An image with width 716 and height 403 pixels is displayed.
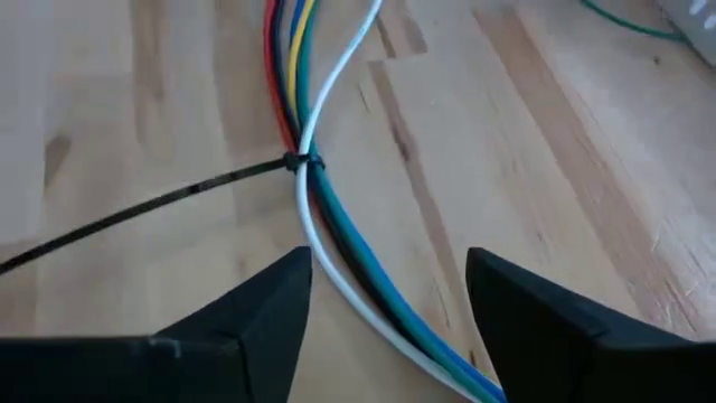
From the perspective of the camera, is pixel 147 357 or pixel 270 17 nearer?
pixel 147 357

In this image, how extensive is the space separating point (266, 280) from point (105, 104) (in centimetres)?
18.1

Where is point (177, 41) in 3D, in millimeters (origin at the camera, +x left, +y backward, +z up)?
(110, -219, 98)

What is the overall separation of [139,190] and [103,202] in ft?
0.054

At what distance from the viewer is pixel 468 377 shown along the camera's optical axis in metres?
0.149

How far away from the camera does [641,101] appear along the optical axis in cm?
22.9

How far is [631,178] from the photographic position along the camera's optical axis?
0.667ft

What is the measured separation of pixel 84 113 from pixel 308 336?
16.8 cm

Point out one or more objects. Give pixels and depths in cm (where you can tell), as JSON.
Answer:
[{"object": "black ziptie", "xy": [290, 161], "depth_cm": 18.6}, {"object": "cables", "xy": [341, 216]}, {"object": "wooden table", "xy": [133, 101], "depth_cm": 19.9}]

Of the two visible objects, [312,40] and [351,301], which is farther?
[312,40]

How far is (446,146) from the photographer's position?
7.99 inches

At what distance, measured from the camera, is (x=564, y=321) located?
6.4 centimetres

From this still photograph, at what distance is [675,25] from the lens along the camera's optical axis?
0.263 m

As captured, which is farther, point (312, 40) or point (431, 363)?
point (312, 40)

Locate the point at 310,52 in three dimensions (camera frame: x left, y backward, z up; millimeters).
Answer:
(29, -224, 93)

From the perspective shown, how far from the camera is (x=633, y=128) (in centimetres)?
21.9

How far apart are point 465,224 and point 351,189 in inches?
2.38

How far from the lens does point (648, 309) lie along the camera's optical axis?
0.564ft
